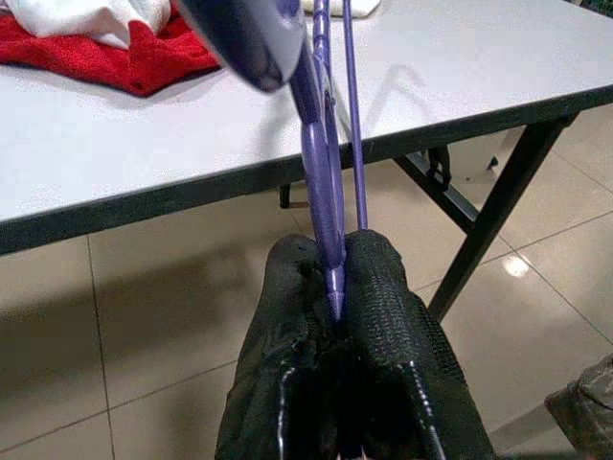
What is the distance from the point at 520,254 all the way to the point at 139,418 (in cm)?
107.3

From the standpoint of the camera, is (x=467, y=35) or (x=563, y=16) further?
(x=563, y=16)

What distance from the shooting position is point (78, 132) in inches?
6.87

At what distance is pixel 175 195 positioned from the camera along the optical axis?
0.533 feet

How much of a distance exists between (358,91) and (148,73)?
0.116 meters

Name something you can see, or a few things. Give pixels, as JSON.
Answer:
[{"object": "hanger", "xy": [322, 145]}]

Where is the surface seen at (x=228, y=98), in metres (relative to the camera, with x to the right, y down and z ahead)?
(-0.045, -0.072, 0.205)

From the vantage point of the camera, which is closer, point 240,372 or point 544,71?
point 240,372

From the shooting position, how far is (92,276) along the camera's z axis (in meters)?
0.931

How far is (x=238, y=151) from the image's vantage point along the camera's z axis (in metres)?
0.177

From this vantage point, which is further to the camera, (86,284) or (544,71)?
(86,284)

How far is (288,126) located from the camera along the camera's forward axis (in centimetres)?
19.4

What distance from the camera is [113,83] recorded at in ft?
0.649

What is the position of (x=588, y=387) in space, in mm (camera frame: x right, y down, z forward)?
(334, 187, 465)

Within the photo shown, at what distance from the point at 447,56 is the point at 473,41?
43 mm

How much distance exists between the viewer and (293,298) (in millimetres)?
68

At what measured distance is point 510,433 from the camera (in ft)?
1.924

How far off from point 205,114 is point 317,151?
0.479 ft
